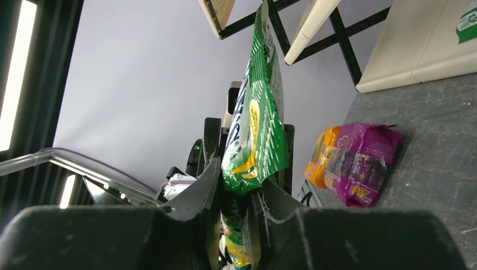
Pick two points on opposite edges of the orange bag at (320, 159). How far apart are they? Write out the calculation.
Physical size ≈ 13.7 cm
Edge pixels: (314, 184), (328, 128)
Apparent size = √((328 − 314)² + (184 − 128)²) = 58 px
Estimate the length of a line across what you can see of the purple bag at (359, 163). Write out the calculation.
Physical size ≈ 14.3 cm
Edge pixels: (344, 202), (376, 124)
Apparent size = √((376 − 344)² + (202 − 124)²) = 84 px
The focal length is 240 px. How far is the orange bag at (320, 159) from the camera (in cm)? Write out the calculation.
Distance from the camera = focal length × physical size ÷ apparent size = 240 × 13.7 ÷ 58 = 56.7 cm
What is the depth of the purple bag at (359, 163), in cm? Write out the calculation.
Distance from the camera = focal length × physical size ÷ apparent size = 240 × 14.3 ÷ 84 = 40.9 cm
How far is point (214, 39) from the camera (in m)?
0.771
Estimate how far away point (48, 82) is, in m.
1.972
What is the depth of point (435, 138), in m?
0.343
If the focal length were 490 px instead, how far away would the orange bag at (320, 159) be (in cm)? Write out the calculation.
Distance from the camera = focal length × physical size ÷ apparent size = 490 × 13.7 ÷ 58 = 115.7 cm
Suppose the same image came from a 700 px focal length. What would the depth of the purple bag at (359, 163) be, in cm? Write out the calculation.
Distance from the camera = focal length × physical size ÷ apparent size = 700 × 14.3 ÷ 84 = 119.2 cm
